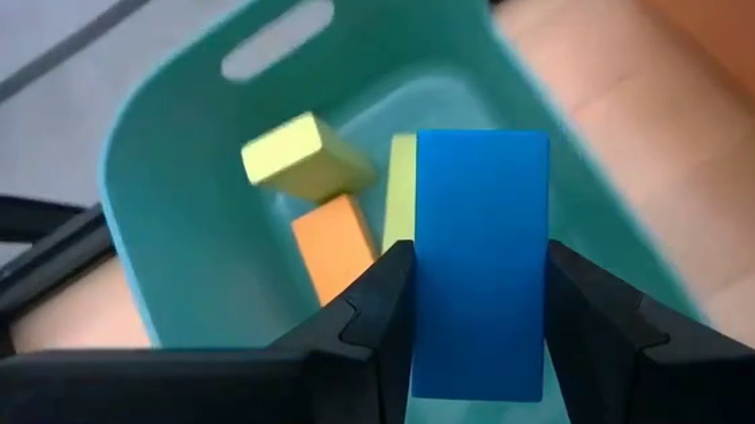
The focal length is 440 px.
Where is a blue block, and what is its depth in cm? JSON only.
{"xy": [481, 261], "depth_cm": 9.6}
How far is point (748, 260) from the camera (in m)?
0.172
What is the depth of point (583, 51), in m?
0.198
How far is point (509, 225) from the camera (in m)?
0.097
